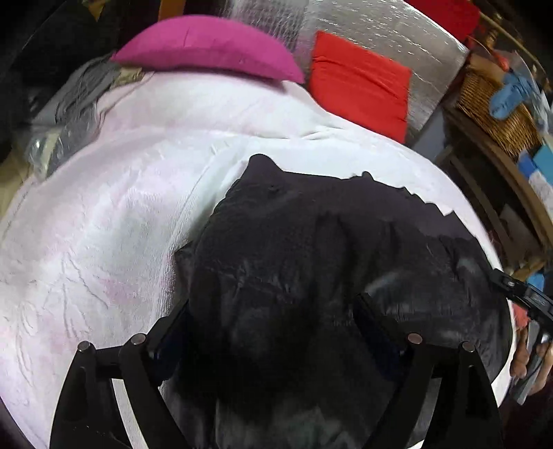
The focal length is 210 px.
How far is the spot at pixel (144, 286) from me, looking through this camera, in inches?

approx. 8 in

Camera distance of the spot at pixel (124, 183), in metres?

approx. 0.27 m

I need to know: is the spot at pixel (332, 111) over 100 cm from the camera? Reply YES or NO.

NO

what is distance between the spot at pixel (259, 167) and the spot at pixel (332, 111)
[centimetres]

approx. 46 cm

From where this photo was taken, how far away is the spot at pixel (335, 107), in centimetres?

approx. 58 cm

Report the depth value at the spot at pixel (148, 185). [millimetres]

approx. 272 mm

